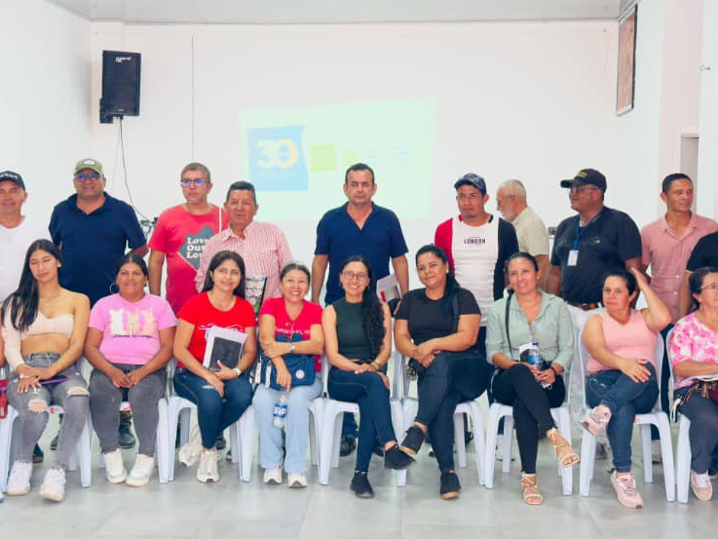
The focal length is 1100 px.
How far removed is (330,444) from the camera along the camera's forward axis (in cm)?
493

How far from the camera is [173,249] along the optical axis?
5496mm

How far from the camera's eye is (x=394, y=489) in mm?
4659

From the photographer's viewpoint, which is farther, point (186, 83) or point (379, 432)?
point (186, 83)

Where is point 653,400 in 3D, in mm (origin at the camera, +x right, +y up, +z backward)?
(1243, -552, -4674)

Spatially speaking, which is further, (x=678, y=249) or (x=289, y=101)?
(x=289, y=101)

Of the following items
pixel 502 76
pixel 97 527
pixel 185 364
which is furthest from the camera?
pixel 502 76

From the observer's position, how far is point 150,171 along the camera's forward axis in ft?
31.8

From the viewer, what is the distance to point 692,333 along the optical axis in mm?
4573

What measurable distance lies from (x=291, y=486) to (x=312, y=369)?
1.70 ft

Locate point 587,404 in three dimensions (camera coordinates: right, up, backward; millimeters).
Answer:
(986, -583, -4763)

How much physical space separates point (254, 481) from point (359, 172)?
150 centimetres

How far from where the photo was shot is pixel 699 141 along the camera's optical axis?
6076mm

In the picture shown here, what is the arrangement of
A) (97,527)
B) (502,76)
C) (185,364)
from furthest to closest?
(502,76) → (185,364) → (97,527)

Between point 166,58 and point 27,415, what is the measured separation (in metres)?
5.69

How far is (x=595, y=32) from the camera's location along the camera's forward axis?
931 cm

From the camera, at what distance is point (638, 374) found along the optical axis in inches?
180

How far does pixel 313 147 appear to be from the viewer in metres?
9.61

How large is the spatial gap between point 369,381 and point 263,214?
5048 millimetres

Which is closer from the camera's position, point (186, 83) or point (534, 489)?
point (534, 489)

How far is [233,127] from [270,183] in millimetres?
586

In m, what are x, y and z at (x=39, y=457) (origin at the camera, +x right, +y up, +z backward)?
(-1.51, -0.89, -5.20)

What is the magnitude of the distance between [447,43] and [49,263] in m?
5.51
